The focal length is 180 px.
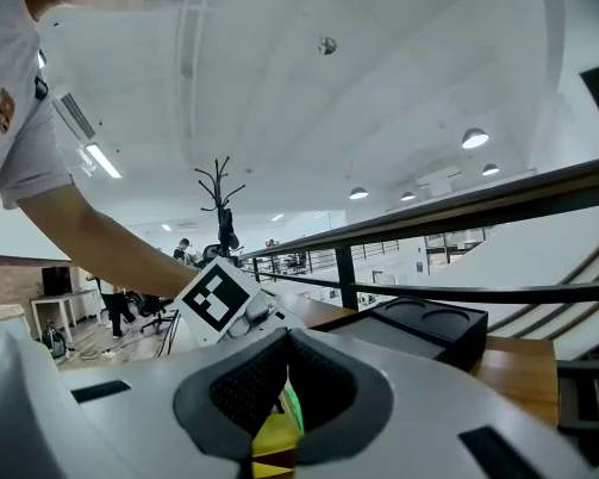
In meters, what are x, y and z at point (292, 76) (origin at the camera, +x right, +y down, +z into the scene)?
(-0.079, -3.057, 2.677)

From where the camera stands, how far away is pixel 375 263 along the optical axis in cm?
836.2

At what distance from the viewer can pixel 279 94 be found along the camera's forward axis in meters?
3.063

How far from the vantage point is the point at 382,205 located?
341.98 inches

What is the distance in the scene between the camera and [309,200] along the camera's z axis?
22.237ft

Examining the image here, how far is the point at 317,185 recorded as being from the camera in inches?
263.70

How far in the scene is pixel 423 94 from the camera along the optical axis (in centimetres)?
308.1

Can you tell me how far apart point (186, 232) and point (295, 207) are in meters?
4.380

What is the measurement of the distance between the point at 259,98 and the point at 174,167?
122.71 inches

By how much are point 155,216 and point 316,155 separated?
556.2 centimetres

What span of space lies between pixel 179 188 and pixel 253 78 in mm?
3758

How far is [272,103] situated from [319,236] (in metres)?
3.853

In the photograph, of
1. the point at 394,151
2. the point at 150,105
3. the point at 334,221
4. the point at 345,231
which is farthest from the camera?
the point at 334,221

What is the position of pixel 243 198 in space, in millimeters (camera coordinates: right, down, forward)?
(-1838, -1363, 5641)

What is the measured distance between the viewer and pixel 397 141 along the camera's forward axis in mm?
4976

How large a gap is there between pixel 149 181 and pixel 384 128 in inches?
274.63

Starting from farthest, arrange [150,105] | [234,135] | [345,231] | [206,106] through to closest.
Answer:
[234,135]
[206,106]
[150,105]
[345,231]

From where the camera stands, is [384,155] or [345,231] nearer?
[345,231]

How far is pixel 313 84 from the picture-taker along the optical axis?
9.550ft

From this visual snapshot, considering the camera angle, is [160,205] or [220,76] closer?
[220,76]

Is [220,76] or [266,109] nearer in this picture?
[220,76]

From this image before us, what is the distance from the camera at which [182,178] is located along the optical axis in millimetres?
4531

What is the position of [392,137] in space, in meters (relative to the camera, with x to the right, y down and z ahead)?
(2.916, -3.124, 4.826)
